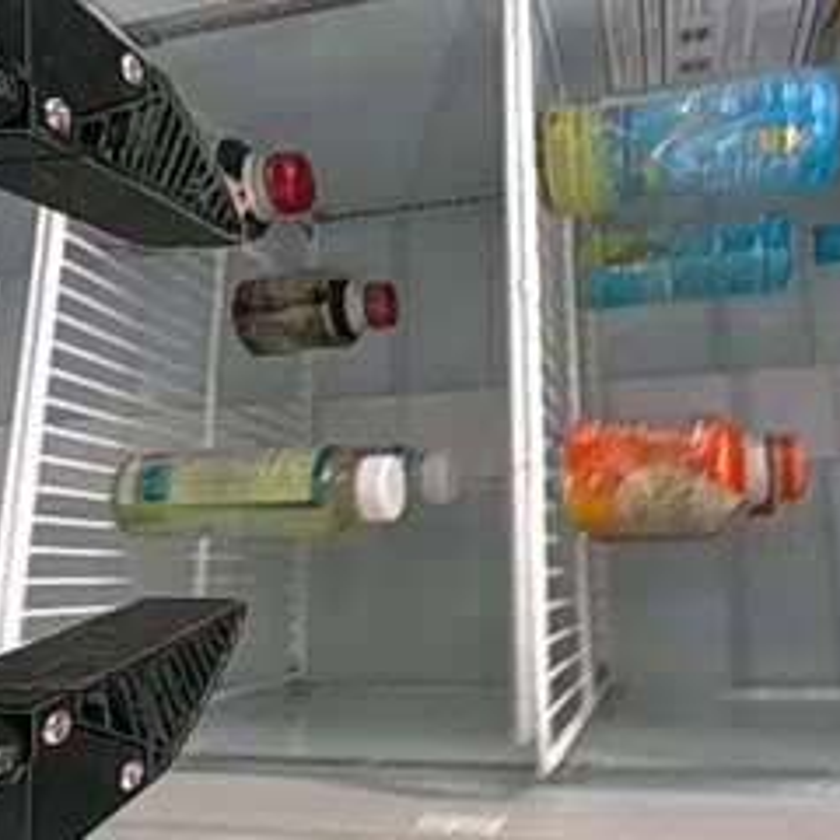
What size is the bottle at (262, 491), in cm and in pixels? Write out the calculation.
Actual span ≈ 18.6 cm
Endpoints: (113, 491), (404, 491)
Apparent span = 404 − 113 = 291 px
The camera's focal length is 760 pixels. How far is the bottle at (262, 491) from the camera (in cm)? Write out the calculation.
Depth = focal length × actual span ÷ apparent span = 760 × 18.6 ÷ 291 = 48.6 cm
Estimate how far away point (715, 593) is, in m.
0.67
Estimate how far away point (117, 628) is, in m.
0.15
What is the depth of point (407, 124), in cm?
63.2
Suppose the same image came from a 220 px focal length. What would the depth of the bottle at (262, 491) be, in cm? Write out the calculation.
Depth = focal length × actual span ÷ apparent span = 220 × 18.6 ÷ 291 = 14.1 cm
